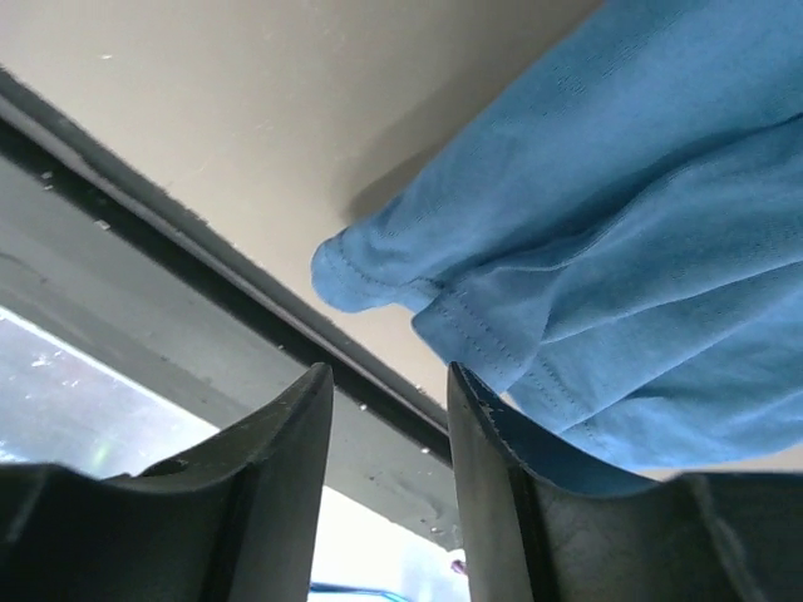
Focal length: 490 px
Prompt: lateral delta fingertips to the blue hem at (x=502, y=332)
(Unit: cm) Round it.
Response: right: 3

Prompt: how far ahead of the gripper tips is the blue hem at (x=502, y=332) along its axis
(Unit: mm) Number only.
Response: 9

